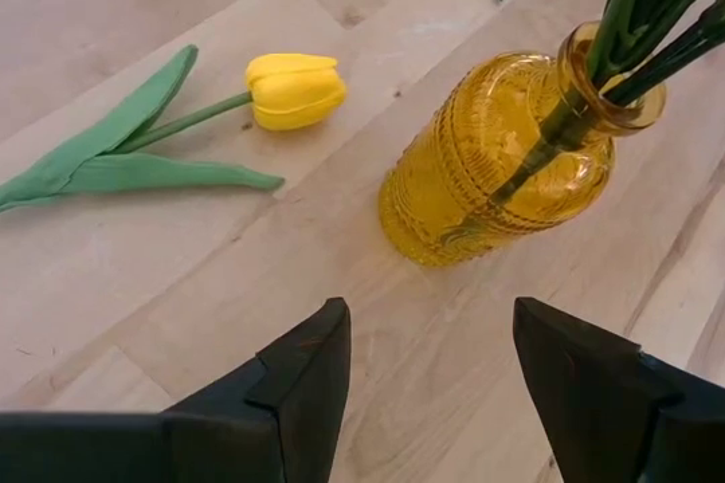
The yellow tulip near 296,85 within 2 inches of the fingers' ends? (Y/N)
N
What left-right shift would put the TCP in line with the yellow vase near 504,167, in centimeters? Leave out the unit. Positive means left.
-2.6
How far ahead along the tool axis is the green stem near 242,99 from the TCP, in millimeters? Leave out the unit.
110
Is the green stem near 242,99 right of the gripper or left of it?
left
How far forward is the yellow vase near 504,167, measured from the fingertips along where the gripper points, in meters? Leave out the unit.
0.044
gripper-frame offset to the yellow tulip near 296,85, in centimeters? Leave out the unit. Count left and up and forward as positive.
(5.3, 5.7, 10.9)
